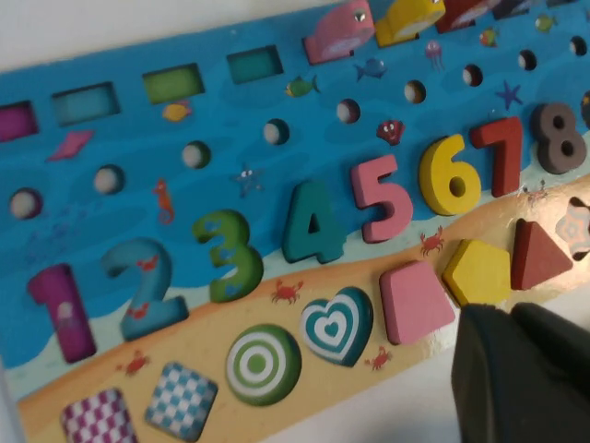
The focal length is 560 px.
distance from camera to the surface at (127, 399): 23 centimeters
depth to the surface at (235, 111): 26 centimeters
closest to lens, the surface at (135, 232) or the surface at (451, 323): the surface at (135, 232)
